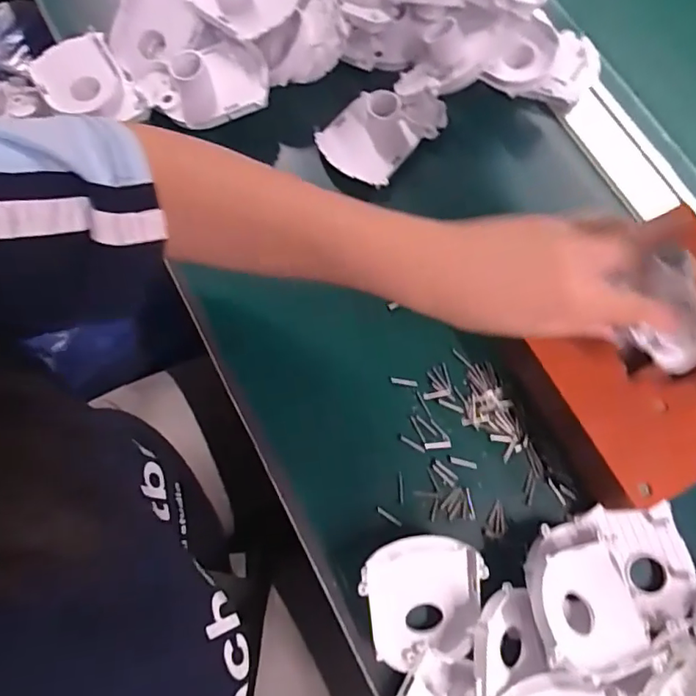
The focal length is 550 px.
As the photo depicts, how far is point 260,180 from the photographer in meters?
0.312

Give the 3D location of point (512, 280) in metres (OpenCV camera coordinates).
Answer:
(0.087, -0.036, 0.292)

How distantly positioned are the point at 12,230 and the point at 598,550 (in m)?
0.375

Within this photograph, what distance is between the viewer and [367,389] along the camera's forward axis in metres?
0.399

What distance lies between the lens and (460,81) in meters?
0.437

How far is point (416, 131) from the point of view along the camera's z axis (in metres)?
0.454

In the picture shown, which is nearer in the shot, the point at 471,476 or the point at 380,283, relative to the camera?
the point at 380,283

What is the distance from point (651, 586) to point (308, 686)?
0.951 ft

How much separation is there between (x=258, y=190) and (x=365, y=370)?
153 mm

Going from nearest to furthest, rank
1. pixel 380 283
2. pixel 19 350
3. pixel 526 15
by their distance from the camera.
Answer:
pixel 19 350, pixel 380 283, pixel 526 15

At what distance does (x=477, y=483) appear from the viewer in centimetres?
38.1

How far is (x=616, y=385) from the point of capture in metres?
0.332

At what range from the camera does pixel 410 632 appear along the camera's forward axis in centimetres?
34.1

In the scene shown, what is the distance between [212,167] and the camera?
0.312m

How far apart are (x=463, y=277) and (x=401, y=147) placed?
0.679 feet

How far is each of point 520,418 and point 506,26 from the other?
30.9 centimetres

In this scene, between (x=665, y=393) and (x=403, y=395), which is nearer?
(x=665, y=393)

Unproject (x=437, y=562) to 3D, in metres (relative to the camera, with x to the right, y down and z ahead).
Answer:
(0.054, 0.129, 0.330)

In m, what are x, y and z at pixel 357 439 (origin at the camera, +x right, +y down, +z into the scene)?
(0.007, 0.065, 0.389)

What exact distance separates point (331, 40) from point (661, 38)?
1230 mm

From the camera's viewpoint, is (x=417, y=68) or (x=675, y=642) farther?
(x=417, y=68)

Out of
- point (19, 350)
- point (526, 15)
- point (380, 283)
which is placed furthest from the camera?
point (526, 15)

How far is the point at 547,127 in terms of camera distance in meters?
0.484
